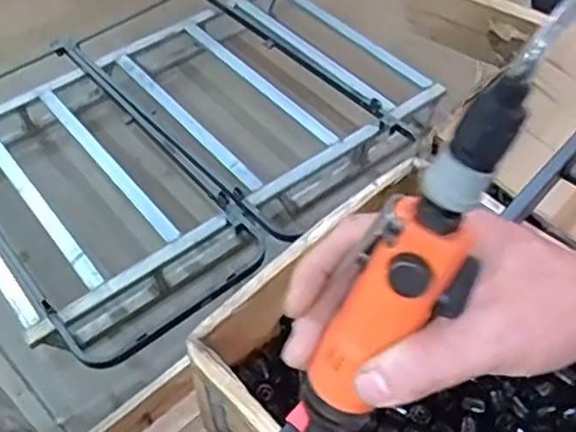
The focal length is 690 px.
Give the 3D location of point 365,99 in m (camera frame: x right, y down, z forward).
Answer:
(0.218, -0.331, 1.945)

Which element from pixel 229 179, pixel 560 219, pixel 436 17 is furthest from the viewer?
pixel 229 179

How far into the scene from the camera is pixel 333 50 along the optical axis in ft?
7.25

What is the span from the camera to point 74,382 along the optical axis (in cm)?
151.4

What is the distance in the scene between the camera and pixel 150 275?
163.1 cm

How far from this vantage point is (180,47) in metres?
2.22

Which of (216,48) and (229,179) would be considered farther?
(216,48)

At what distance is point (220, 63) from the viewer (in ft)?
7.10

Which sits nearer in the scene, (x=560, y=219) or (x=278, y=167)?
(x=560, y=219)

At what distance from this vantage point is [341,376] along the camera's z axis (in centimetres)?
33.7

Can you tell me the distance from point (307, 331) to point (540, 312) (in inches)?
4.48

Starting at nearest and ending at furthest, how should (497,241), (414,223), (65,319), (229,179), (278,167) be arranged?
(414,223) < (497,241) < (65,319) < (229,179) < (278,167)

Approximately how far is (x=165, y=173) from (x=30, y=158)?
0.43 m

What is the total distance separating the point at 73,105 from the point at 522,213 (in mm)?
1670

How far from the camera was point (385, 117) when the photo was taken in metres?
1.88

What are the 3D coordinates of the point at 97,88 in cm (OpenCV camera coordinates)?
(-58.0, -38.9, 205.9)

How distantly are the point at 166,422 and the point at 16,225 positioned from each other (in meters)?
1.19

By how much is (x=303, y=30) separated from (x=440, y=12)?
1332 mm

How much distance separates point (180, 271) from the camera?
166.2cm

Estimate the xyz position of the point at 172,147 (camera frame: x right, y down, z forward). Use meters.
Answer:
(-0.309, -0.185, 1.827)

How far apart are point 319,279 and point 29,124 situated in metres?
1.90

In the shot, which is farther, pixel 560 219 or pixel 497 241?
pixel 560 219

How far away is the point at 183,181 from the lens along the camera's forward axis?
6.213 feet
